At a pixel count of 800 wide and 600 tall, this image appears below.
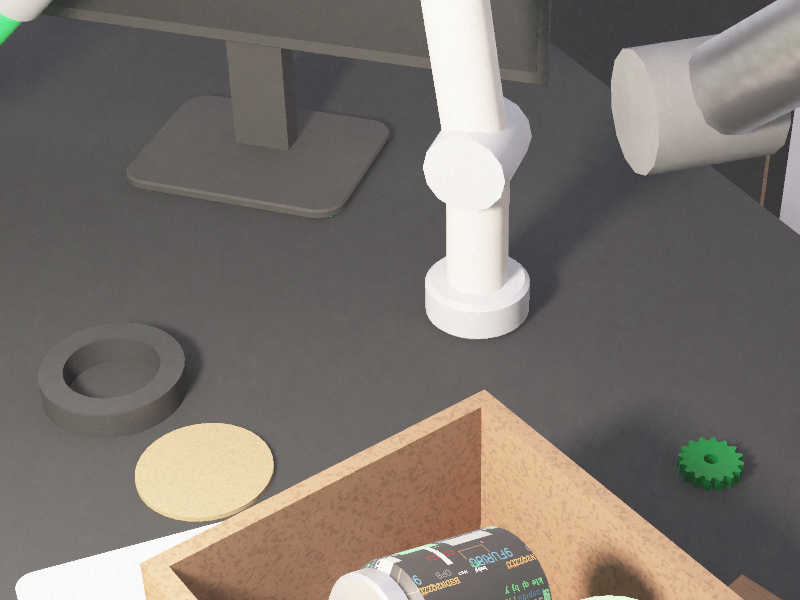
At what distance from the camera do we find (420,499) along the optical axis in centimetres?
105.7

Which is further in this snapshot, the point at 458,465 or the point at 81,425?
the point at 81,425

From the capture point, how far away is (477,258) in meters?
1.271

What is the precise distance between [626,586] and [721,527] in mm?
166

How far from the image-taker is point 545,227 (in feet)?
4.690

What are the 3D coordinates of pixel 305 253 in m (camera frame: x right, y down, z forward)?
(-0.083, -0.041, 1.406)

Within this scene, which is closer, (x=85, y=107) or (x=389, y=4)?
(x=389, y=4)

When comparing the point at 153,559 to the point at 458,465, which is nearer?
the point at 153,559

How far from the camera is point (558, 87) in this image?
1633 millimetres

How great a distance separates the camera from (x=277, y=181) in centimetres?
148.4

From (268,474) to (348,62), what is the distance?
639 mm

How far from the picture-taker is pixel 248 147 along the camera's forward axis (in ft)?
5.032

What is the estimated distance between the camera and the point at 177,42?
173.3 centimetres

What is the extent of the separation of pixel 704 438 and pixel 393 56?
452 mm

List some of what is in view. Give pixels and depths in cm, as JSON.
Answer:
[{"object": "gear", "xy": [710, 464], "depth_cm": 116.0}]

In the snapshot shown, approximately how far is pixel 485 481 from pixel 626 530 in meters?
0.147

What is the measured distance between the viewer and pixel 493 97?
1.195 metres

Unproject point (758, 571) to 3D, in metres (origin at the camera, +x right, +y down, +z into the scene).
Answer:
(0.244, 0.185, 1.089)
